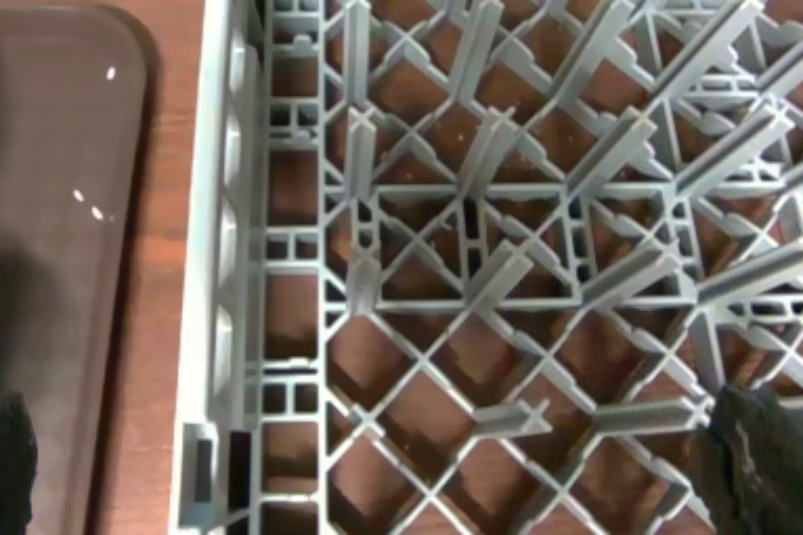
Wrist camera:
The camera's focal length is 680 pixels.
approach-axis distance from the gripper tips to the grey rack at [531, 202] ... 22.2 centimetres
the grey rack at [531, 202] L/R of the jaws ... right
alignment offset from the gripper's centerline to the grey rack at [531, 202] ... right 8.2 centimetres, then down 6.5 centimetres
